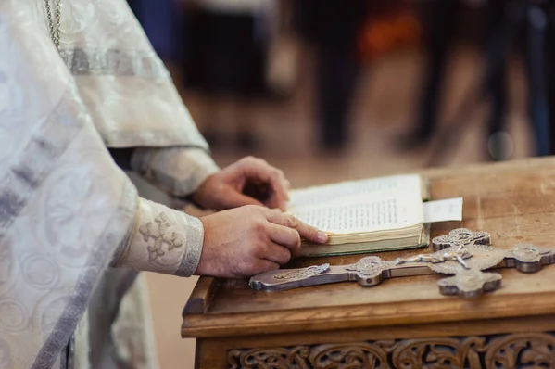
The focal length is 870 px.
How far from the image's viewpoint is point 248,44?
4.03 meters

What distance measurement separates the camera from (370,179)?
1.28 meters

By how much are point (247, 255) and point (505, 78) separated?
226 cm

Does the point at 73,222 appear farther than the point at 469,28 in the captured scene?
No

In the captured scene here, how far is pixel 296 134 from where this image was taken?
14.1ft

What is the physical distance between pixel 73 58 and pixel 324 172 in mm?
2383

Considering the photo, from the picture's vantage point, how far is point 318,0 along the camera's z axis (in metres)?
3.74

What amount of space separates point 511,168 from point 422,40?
432cm

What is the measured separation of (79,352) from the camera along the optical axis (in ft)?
3.56

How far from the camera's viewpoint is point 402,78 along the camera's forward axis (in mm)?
5427

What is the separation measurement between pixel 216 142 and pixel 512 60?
1.57 metres

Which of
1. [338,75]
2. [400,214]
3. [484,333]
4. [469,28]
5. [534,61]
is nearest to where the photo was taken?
[484,333]

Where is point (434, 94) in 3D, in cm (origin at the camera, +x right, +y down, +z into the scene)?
(69, -40, 381)

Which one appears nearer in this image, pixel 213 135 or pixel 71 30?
pixel 71 30

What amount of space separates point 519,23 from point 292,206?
73.0 inches

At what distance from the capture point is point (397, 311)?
0.79 metres

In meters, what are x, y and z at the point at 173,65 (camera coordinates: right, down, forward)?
(-0.49, -0.56, 4.12)

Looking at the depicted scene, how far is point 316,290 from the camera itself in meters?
0.87

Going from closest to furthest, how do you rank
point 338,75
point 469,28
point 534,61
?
point 534,61
point 338,75
point 469,28

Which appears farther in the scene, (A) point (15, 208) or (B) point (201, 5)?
(B) point (201, 5)

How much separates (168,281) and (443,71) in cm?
183

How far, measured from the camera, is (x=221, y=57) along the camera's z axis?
4.02 m

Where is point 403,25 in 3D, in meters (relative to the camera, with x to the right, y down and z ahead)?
(0.76, -0.96, 5.26)
